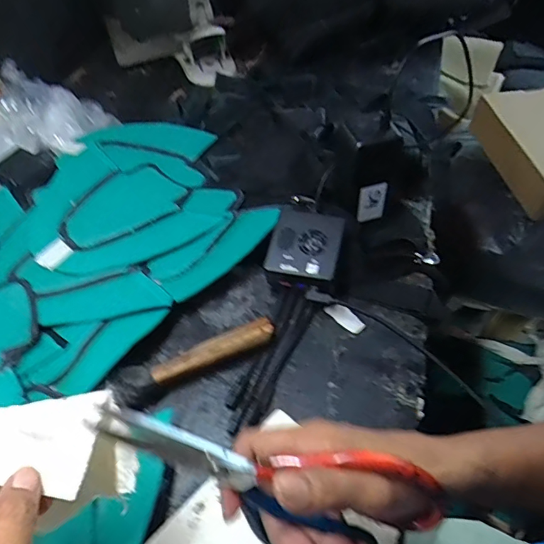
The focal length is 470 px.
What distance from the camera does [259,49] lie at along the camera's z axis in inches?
34.12

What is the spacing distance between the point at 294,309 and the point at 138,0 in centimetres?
73.1

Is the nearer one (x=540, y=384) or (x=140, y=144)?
(x=140, y=144)

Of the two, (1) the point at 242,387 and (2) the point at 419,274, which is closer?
(1) the point at 242,387

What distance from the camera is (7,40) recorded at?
739mm

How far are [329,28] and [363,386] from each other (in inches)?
23.94

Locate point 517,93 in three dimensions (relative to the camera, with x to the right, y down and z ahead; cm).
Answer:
(45.1, -32.7, 88.2)

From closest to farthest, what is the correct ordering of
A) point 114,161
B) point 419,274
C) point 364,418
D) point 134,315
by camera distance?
point 364,418, point 134,315, point 419,274, point 114,161

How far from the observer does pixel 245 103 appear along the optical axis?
0.704 m

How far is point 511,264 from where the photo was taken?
0.834 m

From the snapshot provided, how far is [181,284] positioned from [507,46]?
1.041 metres

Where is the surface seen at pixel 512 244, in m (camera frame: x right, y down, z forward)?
(0.418, -0.048, 0.824)

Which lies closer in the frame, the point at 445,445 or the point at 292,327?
the point at 445,445

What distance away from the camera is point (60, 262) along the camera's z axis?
51.1cm

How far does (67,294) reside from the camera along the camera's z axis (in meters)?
0.491

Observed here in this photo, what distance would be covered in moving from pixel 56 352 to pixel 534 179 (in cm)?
70.9

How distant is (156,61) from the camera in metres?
0.865

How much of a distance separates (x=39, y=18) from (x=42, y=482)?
74.0 centimetres

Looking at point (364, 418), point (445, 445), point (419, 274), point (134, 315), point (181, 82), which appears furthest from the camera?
point (181, 82)

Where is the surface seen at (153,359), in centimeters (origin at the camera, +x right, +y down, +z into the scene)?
(-12.0, 8.9, 47.8)

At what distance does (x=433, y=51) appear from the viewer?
77.7cm

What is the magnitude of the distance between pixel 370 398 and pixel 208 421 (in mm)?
153

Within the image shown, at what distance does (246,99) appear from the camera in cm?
70.9
